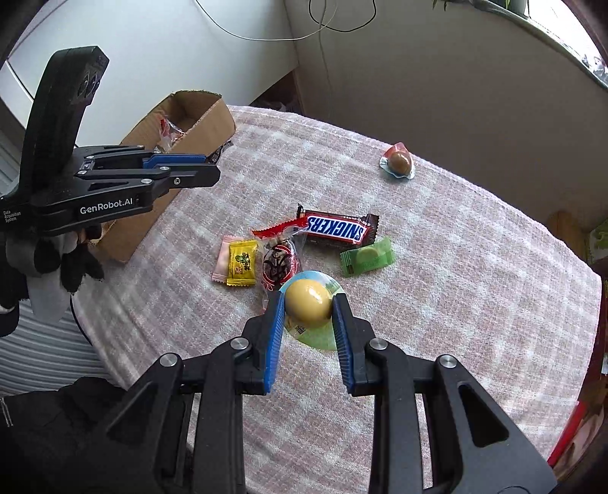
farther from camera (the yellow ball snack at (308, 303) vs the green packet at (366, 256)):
the green packet
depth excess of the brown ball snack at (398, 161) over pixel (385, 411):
18 centimeters
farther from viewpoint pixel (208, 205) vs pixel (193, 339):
pixel (208, 205)
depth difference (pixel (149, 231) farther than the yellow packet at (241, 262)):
5 centimeters
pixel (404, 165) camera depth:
22 centimeters
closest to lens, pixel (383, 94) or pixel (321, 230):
pixel (321, 230)
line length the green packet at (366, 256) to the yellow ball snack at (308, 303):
9 centimeters
